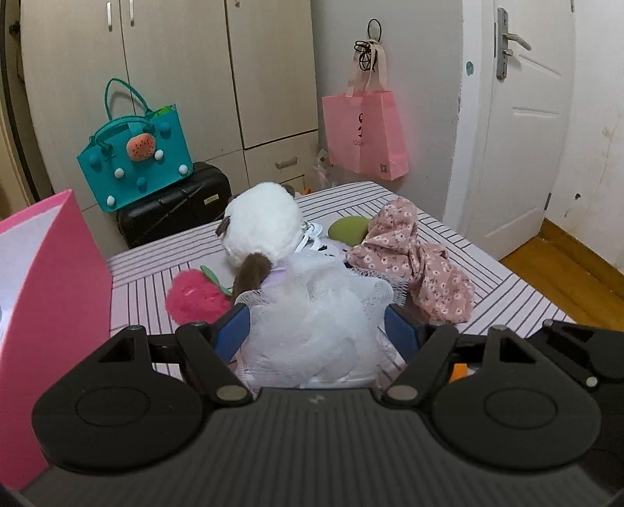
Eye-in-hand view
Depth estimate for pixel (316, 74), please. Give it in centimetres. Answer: 104.5 centimetres
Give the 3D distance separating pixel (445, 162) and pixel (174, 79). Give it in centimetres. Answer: 84.6 centimetres
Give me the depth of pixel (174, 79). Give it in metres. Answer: 0.740 metres
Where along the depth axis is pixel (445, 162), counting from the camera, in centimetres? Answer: 70.5 centimetres
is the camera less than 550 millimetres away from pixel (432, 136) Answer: no
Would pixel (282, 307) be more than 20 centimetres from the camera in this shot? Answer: no
